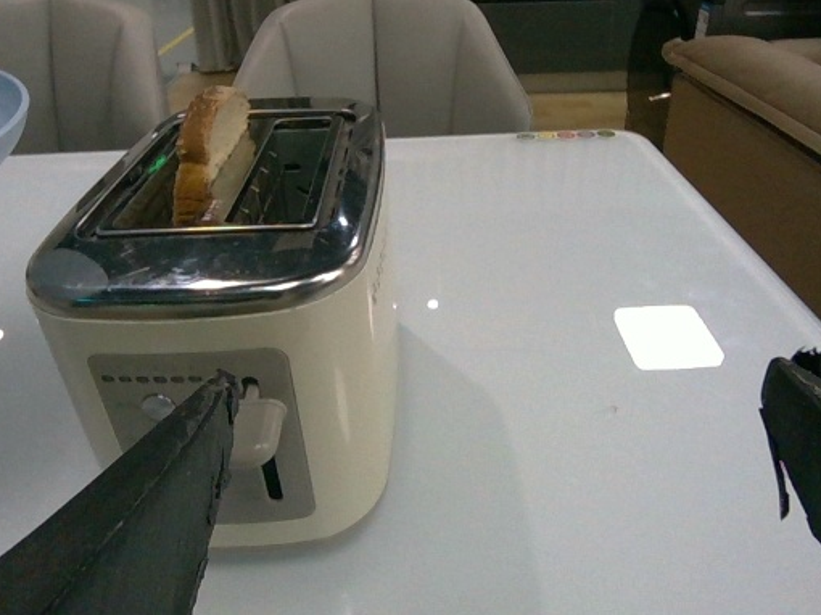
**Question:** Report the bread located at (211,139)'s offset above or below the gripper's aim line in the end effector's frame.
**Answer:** down by 5 cm

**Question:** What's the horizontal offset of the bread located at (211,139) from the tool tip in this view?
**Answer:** left by 12 cm

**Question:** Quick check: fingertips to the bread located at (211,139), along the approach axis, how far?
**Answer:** 23 cm

